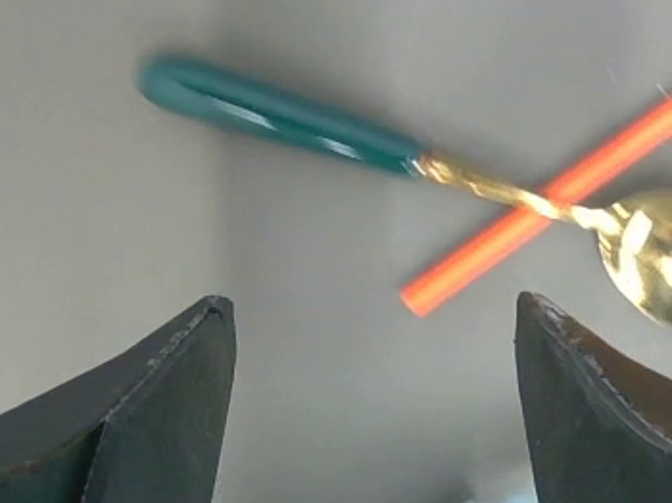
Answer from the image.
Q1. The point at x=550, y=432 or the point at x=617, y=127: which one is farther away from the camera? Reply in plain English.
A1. Of the point at x=550, y=432 and the point at x=617, y=127, the more remote from the camera is the point at x=617, y=127.

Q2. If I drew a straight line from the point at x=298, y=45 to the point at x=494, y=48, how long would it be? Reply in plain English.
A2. In the real scene, the point at x=298, y=45 and the point at x=494, y=48 are separated by 5.6 cm, point to point.

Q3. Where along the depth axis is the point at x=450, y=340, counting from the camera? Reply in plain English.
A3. The point at x=450, y=340 sits 23.1 cm from the camera.

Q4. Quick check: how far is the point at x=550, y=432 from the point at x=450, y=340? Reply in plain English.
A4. Taking depth into account, the point at x=550, y=432 and the point at x=450, y=340 are 11.0 cm apart.

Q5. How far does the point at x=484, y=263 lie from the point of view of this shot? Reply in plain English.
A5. The camera is separated from the point at x=484, y=263 by 22.2 cm.

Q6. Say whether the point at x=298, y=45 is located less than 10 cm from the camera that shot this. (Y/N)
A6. N

